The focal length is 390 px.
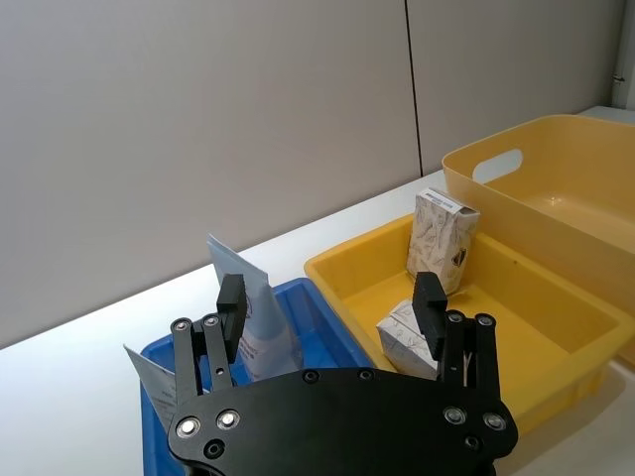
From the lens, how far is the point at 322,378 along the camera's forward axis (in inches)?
4.79

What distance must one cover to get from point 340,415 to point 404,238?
0.373 m

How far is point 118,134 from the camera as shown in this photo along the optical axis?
1.502 ft

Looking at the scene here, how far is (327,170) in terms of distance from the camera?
0.615 metres

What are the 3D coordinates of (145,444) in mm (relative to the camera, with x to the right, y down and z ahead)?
(-124, 149, 281)

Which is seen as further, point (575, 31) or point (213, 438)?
point (575, 31)

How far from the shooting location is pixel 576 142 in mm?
448

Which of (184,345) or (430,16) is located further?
(430,16)

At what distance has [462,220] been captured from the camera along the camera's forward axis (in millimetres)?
372

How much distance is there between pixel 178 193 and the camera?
523mm

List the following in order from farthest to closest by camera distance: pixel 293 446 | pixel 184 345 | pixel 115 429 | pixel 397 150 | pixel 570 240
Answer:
pixel 397 150 → pixel 115 429 → pixel 570 240 → pixel 184 345 → pixel 293 446

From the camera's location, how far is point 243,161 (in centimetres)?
54.5

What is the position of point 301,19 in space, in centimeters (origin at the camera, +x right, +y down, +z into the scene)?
(-1.9, -28.0, 49.4)

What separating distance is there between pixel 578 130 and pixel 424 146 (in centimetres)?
26.9

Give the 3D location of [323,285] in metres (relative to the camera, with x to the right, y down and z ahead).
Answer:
(0.008, 0.046, 0.394)

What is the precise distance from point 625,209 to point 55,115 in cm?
64.1

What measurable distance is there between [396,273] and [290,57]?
0.312 meters

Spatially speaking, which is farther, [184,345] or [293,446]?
[184,345]

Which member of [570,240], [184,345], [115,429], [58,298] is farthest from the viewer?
[58,298]

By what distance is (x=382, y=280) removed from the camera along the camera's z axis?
0.478 meters

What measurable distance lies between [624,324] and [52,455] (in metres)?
0.496

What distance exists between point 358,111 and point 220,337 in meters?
0.508

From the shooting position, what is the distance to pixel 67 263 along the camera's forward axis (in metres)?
0.497
